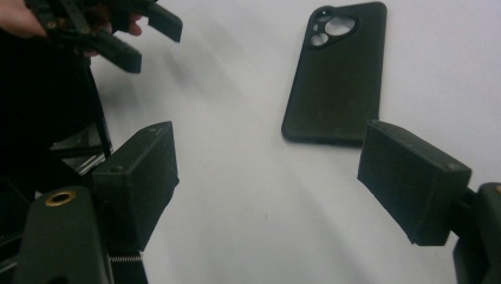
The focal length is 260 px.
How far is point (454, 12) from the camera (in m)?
0.233
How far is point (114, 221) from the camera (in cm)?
7.1
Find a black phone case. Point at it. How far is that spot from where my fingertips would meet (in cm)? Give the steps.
Where the fingertips would meet: at (270, 156), depth ≈ 11.2 cm
Black phone case: at (332, 105), depth ≈ 22.0 cm
Ahead = object depth - fingertip depth = 22.0 - 11.2 = 10.8 cm
Right of the fingertips ≈ 6.2 cm
Down from the fingertips ≈ -3.7 cm
Distance = √(ahead² + right² + down²) = √(10.8² + 6.2² + (-3.7)²) = 13.0 cm
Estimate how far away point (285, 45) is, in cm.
29.2
